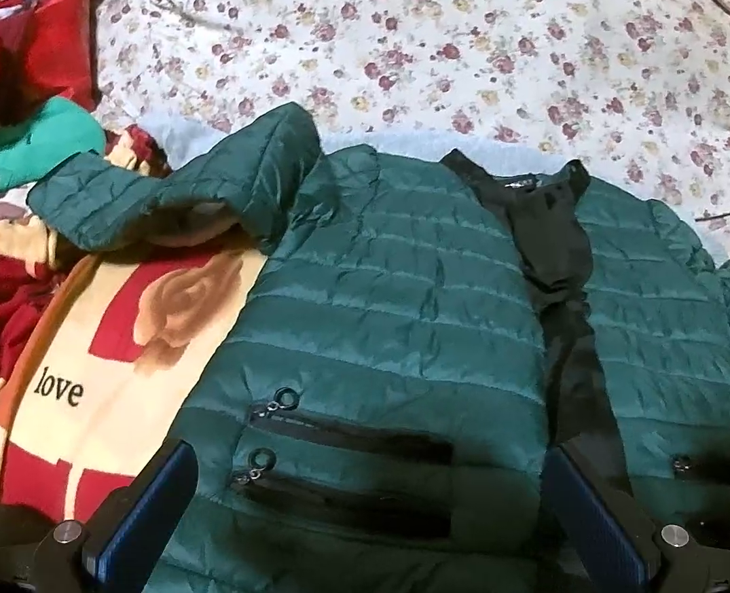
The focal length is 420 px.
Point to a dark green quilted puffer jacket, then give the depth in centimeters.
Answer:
(388, 322), 27.8 centimeters

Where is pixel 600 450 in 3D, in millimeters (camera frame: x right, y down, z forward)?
(141, 88, 209)

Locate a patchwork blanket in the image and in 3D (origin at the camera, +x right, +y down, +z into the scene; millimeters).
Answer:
(55, 356), at (-257, 44, 277)

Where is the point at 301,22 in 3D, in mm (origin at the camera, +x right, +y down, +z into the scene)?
(-97, -419, 536)

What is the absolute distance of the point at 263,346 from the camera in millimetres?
255

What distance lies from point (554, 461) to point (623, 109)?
617 mm

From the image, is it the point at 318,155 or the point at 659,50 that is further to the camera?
the point at 659,50

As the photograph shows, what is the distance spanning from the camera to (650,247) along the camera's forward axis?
1.222ft

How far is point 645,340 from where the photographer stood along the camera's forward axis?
0.283 meters

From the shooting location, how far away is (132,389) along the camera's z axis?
10.23 inches

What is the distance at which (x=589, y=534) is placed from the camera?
75mm

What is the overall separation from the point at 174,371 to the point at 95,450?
8.1cm

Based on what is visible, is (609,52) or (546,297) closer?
(546,297)

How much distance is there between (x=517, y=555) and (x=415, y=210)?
32.0cm

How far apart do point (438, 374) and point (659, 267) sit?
287mm

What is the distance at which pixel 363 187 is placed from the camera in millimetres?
431

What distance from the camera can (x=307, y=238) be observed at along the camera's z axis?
332mm

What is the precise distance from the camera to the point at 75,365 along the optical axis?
27.1 centimetres

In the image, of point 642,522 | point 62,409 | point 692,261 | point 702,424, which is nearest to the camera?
point 642,522
